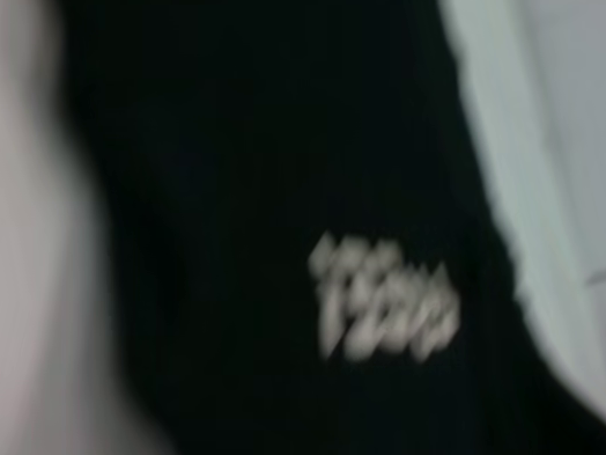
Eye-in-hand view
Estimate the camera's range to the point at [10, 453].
~191mm.
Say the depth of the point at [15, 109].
~236mm.
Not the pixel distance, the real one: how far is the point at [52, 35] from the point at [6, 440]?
~144mm.
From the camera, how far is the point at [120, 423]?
~225mm.
